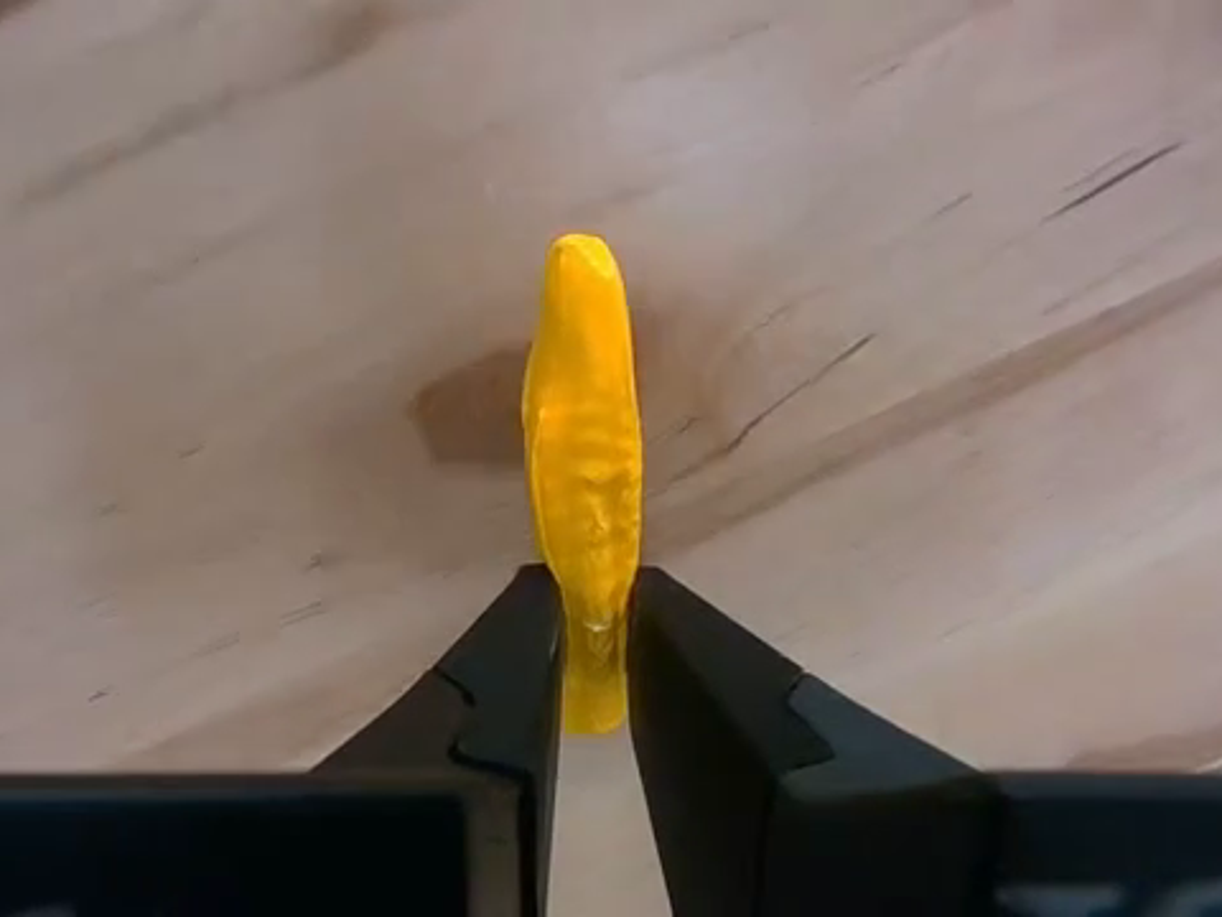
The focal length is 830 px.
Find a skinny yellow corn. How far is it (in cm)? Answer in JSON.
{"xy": [584, 434], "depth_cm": 10.0}
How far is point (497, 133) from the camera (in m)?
0.101
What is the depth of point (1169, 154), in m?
0.111
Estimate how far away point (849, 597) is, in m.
0.126
